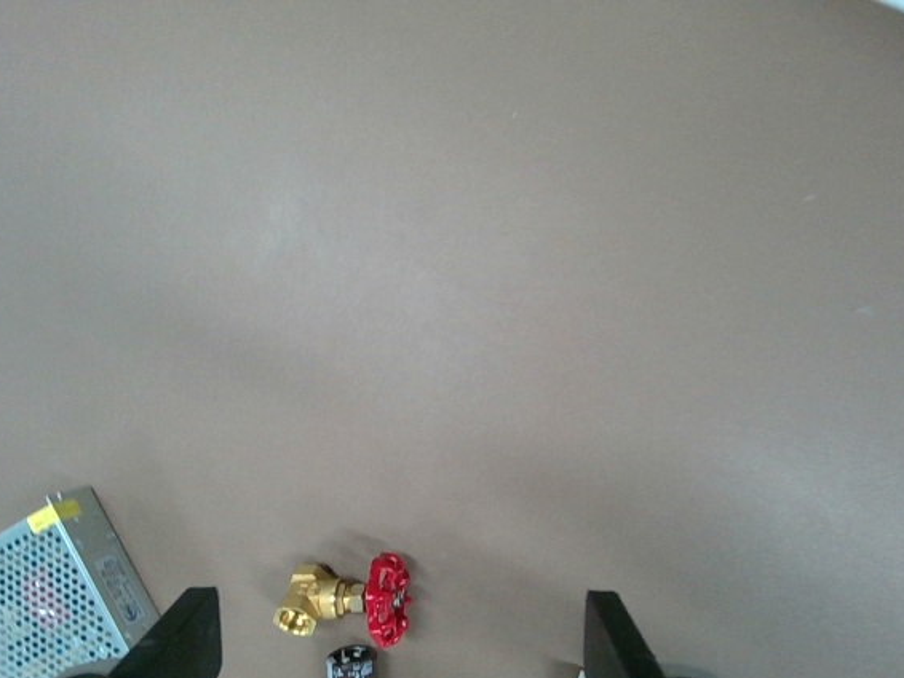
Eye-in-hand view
Figure out whether the valve @ (317,597) lies left or right of the hand.
=> Left.
Figure out whether the electrolytic capacitor @ (352,662) lies left or right of the hand.
=> Left.
you need to point at the electrolytic capacitor @ (352,662) - up or down in your camera picture?
=> Down.
